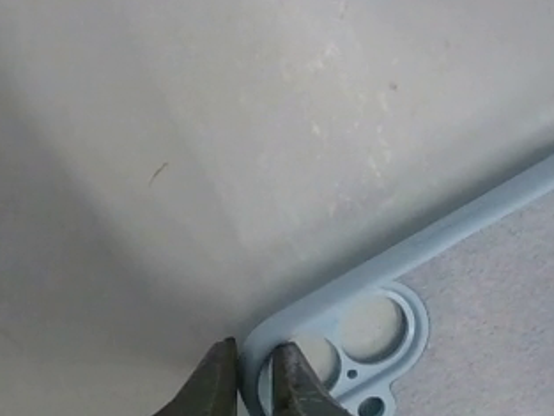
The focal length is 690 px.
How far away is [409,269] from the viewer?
6.08 inches

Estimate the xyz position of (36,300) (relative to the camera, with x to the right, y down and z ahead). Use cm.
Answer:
(-4.9, 1.9, 13.8)

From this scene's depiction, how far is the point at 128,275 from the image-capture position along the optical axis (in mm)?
142

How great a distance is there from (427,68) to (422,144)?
0.016 meters

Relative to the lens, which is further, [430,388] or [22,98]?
[430,388]

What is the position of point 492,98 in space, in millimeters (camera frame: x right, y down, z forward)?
(47, -24, 154)

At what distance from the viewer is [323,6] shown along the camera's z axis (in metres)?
0.141

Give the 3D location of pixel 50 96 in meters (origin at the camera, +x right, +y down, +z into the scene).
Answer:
(-0.043, -0.021, 0.131)

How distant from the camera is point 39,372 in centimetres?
14.1

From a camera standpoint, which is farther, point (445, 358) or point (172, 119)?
point (445, 358)

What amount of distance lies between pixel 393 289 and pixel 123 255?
60 millimetres

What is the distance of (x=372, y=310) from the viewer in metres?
0.156

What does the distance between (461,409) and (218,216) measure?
3.08 inches

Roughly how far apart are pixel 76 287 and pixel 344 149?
6.3 cm

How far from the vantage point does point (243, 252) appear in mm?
147

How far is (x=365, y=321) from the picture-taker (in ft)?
0.513

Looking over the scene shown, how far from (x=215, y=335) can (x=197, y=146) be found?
0.135ft

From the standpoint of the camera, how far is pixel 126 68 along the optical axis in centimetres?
13.4

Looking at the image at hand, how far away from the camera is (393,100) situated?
149 millimetres
